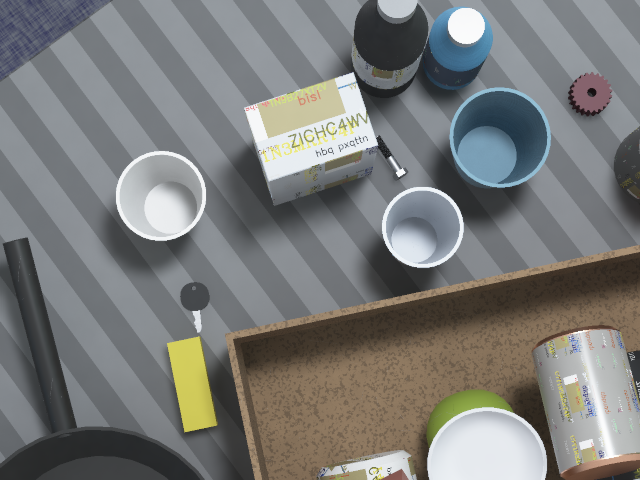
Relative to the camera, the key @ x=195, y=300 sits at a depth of 4.3 feet.
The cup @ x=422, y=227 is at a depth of 4.3 feet.
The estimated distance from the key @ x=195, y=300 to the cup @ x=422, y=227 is 0.7 feet.
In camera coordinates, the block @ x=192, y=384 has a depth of 4.2 feet.
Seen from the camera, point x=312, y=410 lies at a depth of 4.3 feet.
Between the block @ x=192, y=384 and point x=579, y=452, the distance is 1.1 feet.
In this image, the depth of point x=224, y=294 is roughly 4.3 feet.
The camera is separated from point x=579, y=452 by 3.7 feet.
